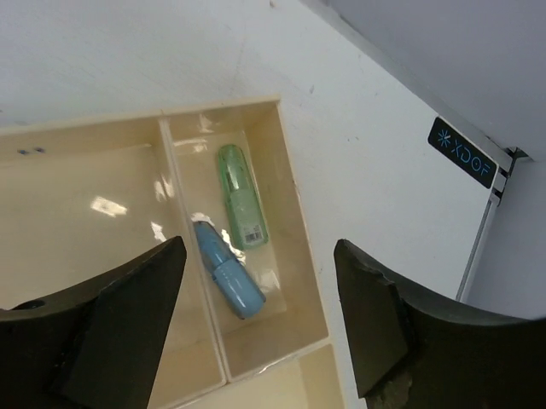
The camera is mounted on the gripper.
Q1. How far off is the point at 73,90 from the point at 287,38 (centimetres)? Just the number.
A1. 17.9

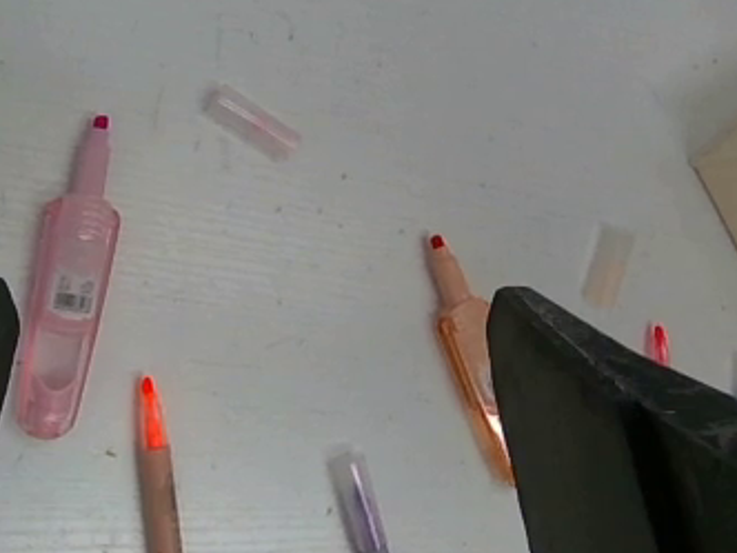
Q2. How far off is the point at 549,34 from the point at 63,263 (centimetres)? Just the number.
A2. 26.3

